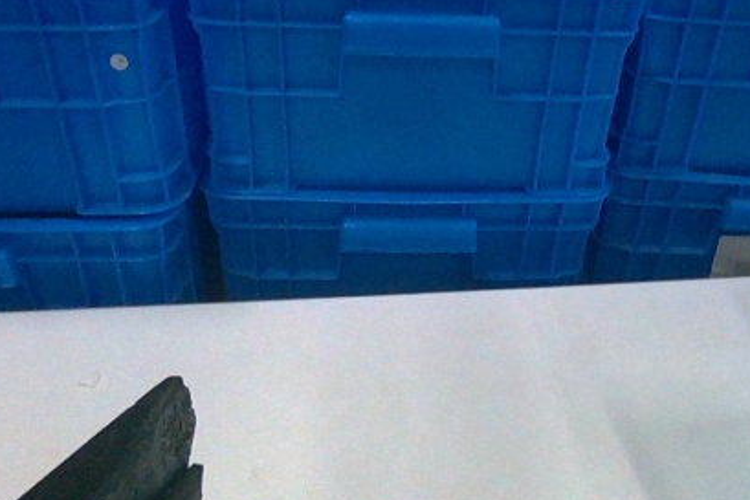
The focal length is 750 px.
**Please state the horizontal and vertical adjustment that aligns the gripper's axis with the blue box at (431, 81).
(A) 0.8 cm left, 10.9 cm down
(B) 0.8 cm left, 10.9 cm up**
(A)

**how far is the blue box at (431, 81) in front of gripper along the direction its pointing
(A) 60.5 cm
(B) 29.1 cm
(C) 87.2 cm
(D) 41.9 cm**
(D)

